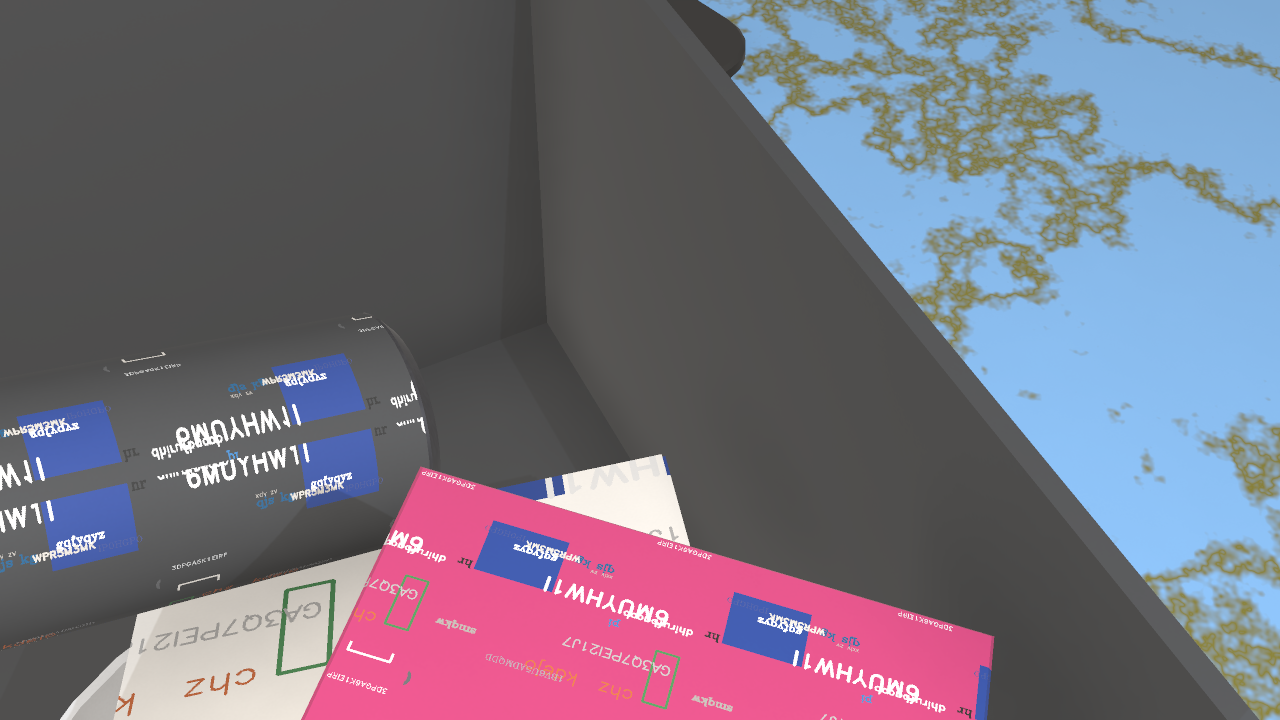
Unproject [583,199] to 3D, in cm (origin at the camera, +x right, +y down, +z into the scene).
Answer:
(-1.9, -5.5, 50.9)

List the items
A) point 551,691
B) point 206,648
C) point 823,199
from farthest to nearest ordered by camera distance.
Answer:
point 206,648, point 823,199, point 551,691

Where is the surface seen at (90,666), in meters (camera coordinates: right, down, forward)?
(-0.189, 0.105, 0.511)

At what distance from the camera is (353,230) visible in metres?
0.52

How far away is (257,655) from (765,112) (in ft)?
1.30

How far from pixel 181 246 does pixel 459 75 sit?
0.11 m

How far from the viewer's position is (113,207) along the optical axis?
1.537 feet

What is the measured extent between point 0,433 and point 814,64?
472 millimetres

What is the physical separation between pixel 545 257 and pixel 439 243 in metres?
0.05

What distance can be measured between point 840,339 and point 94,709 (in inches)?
9.44

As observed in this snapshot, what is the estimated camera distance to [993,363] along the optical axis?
1.987ft

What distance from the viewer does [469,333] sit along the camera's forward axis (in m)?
0.59

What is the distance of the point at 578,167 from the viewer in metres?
0.50

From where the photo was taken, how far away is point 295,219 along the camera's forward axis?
0.51m

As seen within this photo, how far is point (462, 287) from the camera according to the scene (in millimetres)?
572

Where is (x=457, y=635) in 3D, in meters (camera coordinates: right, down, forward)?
(-0.037, 0.055, 0.297)

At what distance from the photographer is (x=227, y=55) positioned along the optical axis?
44.8 cm

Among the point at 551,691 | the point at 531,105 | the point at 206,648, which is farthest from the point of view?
the point at 531,105

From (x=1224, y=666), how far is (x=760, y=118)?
0.28m

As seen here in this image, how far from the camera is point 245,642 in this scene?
1.314ft

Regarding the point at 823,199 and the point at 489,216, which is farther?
the point at 489,216

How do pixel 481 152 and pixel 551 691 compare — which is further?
pixel 481 152
